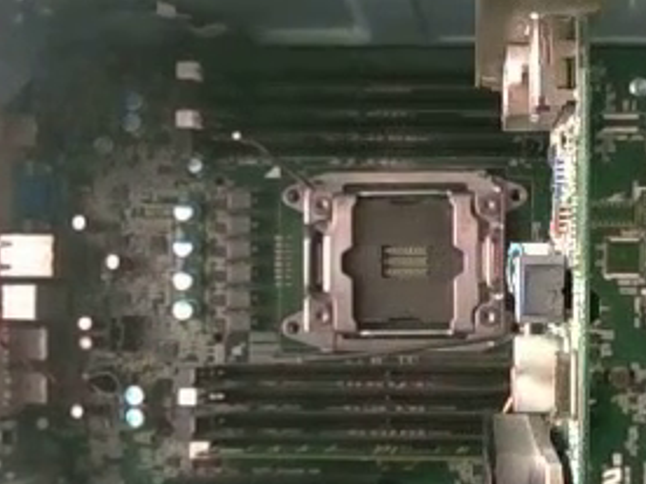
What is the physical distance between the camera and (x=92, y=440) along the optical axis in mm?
411

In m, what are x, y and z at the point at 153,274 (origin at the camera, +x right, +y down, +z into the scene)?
(-0.070, 0.014, 0.410)

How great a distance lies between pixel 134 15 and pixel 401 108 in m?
0.109

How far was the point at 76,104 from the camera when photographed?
42.0 centimetres

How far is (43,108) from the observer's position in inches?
16.25

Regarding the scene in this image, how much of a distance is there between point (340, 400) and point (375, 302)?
0.044 meters

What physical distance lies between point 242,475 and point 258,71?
17.1cm

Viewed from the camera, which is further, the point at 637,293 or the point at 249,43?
the point at 249,43

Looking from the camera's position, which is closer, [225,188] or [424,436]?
[424,436]

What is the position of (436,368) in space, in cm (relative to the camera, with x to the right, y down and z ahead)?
(4.7, 5.3, 38.1)

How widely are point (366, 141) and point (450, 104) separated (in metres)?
0.039

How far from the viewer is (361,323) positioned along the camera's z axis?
0.387 metres

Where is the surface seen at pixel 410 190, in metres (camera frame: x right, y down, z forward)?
(0.037, -0.022, 0.389)

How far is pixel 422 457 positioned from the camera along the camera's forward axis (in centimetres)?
38.0

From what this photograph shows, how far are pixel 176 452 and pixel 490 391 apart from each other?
5.34 inches

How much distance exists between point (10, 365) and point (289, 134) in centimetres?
14.8

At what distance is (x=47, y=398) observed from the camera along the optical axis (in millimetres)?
406

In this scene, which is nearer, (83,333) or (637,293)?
(637,293)

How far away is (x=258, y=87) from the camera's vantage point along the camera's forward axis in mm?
404

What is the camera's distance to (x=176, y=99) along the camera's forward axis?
0.409 m

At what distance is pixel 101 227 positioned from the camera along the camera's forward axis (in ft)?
1.363
